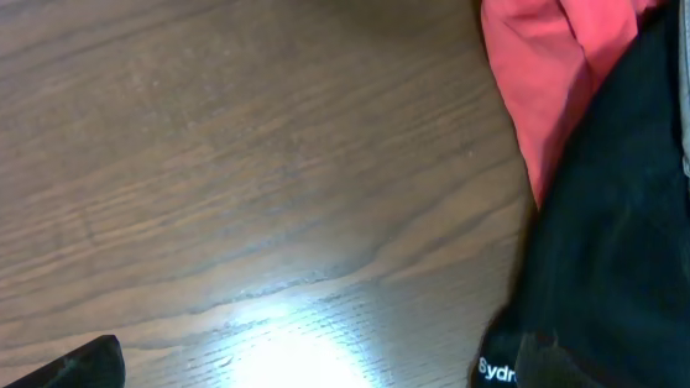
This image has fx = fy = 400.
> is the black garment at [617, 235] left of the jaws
No.
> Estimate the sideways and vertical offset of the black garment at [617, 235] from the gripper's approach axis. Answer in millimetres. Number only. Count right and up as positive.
[171, -31]
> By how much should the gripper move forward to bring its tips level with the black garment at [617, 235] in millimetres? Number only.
133
